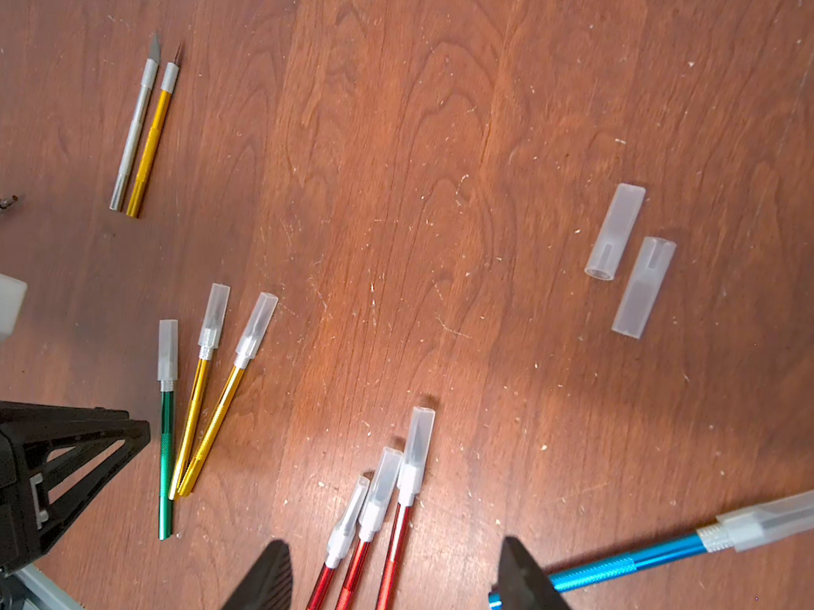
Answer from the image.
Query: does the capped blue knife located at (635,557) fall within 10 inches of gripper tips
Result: yes
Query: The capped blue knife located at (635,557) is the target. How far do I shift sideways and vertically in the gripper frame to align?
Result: 3.9 inches right, 2.7 inches down
